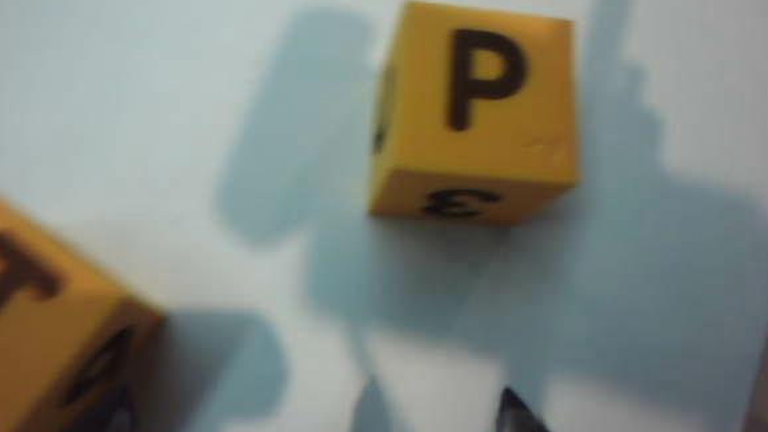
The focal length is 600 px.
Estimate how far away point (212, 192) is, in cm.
19.5
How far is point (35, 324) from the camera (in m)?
0.129
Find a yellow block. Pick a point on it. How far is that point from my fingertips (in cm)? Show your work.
Where the fingertips would meet: pixel (313, 411), depth ~ 9.5 cm
Yellow block: pixel (475, 139), depth ~ 15.8 cm
Ahead = object depth - fingertip depth = 15.8 - 9.5 = 6.3 cm
Right of the fingertips ~ 3.6 cm
Down from the fingertips ~ -4.6 cm
Distance = sqrt(ahead**2 + right**2 + down**2) = sqrt(6.3**2 + 3.6**2 + (-4.6)**2) = 8.6 cm
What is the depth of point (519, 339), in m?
0.192
